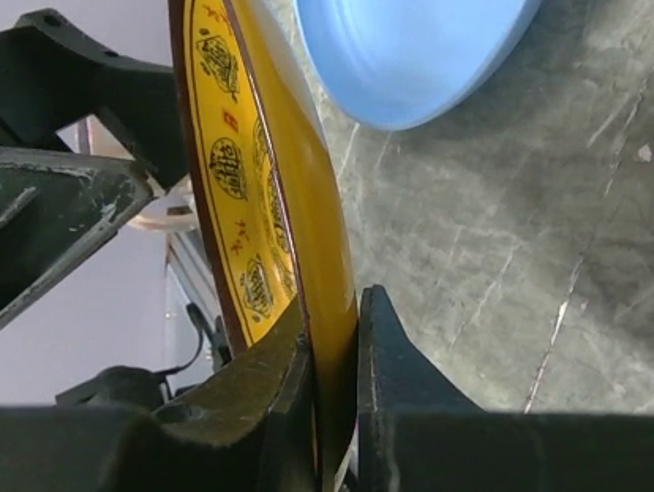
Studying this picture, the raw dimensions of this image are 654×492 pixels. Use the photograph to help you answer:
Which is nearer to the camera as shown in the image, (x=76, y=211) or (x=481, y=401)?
(x=76, y=211)

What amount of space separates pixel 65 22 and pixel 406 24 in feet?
0.521

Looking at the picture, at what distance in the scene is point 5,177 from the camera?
7.61 inches

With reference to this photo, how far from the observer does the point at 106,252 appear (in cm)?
73.8

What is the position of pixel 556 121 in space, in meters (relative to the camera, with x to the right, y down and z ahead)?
(0.087, -0.047, 0.228)

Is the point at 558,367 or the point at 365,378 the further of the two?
the point at 558,367

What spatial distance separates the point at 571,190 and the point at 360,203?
0.503 feet

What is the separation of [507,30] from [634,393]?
0.133 meters

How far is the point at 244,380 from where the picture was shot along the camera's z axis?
89 mm

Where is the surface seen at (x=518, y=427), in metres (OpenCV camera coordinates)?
(0.010, 0.010, 0.033)

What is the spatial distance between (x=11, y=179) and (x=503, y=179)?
0.182 metres

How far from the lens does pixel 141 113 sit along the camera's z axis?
0.924 ft

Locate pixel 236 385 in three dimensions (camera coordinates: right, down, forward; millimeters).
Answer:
(-12, 19, 87)

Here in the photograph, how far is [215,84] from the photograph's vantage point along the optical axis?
0.203m

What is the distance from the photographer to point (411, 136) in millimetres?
311

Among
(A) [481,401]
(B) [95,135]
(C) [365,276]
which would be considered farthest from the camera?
(C) [365,276]

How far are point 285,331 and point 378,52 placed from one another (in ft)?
0.779

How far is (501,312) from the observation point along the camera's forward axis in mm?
267

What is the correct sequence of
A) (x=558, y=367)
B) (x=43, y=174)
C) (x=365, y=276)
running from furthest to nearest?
1. (x=365, y=276)
2. (x=558, y=367)
3. (x=43, y=174)

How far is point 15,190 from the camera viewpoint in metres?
0.194

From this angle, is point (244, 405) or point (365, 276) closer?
point (244, 405)

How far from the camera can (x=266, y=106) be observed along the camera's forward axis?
0.108 m

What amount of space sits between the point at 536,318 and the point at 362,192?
14.1 cm
